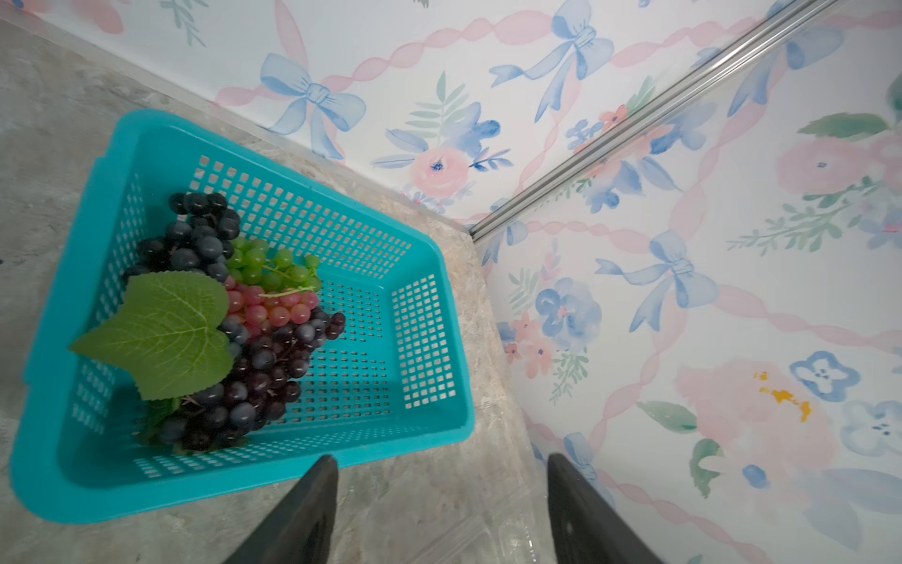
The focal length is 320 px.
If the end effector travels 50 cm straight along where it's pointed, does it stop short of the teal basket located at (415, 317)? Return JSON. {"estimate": false}
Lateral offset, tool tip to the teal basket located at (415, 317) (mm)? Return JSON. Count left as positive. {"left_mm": 43}
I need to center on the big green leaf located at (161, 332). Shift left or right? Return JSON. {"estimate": "left"}
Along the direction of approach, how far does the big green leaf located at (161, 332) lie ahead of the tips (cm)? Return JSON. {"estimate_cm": 9.7}
